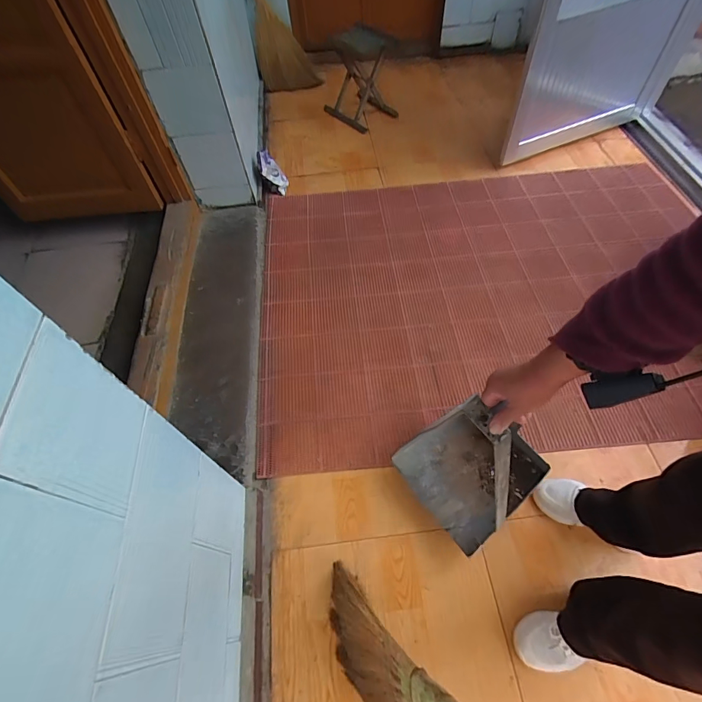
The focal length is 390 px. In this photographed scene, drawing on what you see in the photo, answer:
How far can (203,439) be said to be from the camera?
103.5 centimetres

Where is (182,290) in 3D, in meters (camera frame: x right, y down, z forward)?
(-0.546, -0.196, 1.261)

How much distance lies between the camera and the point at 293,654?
0.824 m

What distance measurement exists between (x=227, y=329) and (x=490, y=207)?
1.095 meters

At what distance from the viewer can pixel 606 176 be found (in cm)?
161.8

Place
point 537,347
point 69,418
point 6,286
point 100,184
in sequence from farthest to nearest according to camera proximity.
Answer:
point 100,184 → point 537,347 → point 69,418 → point 6,286

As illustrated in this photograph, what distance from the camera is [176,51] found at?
3.692ft

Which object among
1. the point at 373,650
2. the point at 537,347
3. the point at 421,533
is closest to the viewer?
the point at 373,650

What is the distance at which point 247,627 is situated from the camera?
800 mm

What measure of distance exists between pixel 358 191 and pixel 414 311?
616mm

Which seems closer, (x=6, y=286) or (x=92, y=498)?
(x=6, y=286)

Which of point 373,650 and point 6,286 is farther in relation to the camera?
point 373,650

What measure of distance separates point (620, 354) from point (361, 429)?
0.755 meters

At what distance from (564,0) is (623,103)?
654mm

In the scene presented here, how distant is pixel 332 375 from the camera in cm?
116.5

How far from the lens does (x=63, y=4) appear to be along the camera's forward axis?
1021mm

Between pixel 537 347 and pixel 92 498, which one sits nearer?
pixel 92 498

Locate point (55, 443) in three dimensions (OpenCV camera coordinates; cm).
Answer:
(-28.0, 8.7, 36.9)

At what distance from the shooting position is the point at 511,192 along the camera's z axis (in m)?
1.561

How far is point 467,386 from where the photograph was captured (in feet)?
3.771

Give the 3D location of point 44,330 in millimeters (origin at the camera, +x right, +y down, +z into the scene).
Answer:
(-292, -19, 372)

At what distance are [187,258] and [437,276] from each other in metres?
0.881

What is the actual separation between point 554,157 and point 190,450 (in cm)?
179.5
